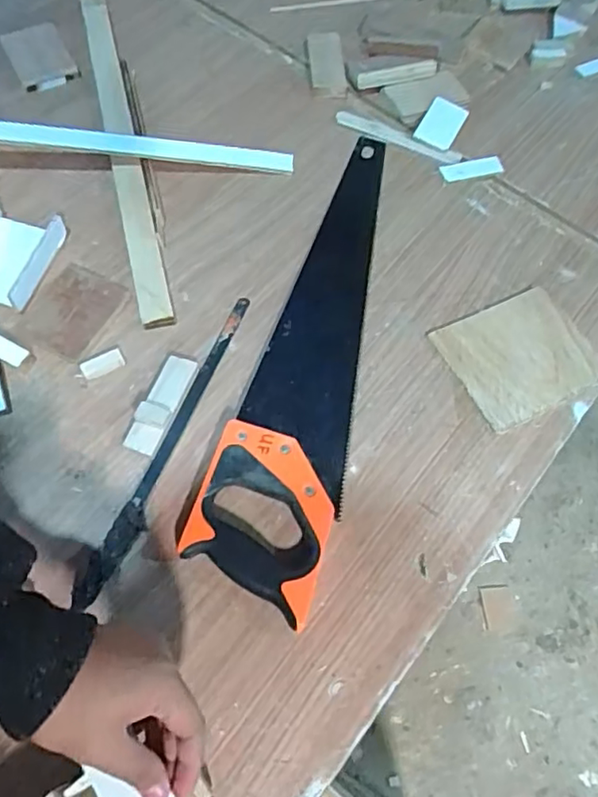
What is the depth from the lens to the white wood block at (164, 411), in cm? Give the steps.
Edge pixels: (186, 356), (134, 452)
Actual span across the view ~ 9.7 cm
Apparent span = sqrt((186 - 134)**2 + (452 - 356)**2) = 109 px
Focal length ~ 610 px
Depth = focal length * actual span / apparent span = 610 * 9.7 / 109 = 54.3 cm
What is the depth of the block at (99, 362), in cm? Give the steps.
Edge pixels: (81, 374), (123, 355)
Actual span across the view ~ 4.2 cm
Apparent span = sqrt((123 - 81)**2 + (374 - 355)**2) = 46 px
Depth = focal length * actual span / apparent span = 610 * 4.2 / 46 = 55.7 cm
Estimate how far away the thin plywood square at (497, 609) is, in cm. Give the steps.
Edge pixels: (498, 586), (498, 633)
Actual span across the view ~ 9.4 cm
Apparent span = 633 - 586 = 47 px
Depth = focal length * actual span / apparent span = 610 * 9.4 / 47 = 122.0 cm
